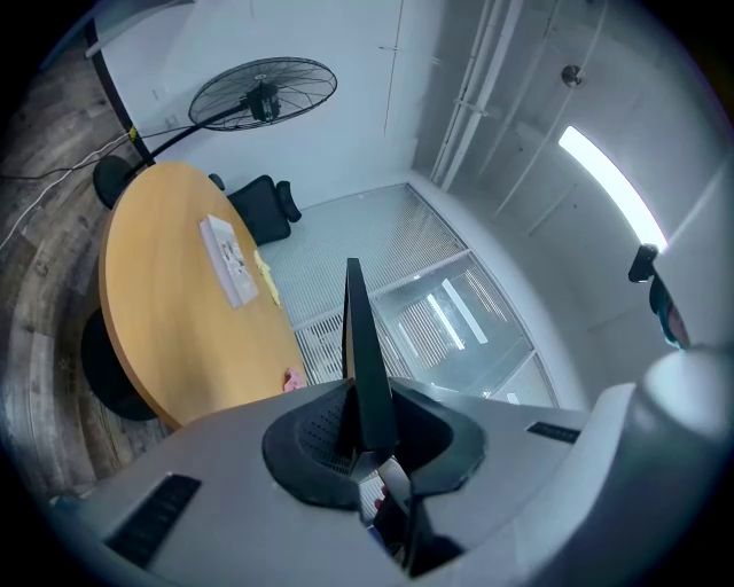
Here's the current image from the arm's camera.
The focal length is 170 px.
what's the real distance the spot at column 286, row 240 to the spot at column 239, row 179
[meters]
0.66
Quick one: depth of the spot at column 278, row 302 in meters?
0.90
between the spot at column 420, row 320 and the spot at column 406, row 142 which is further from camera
spot at column 406, row 142
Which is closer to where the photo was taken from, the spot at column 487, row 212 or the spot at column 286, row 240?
spot at column 286, row 240
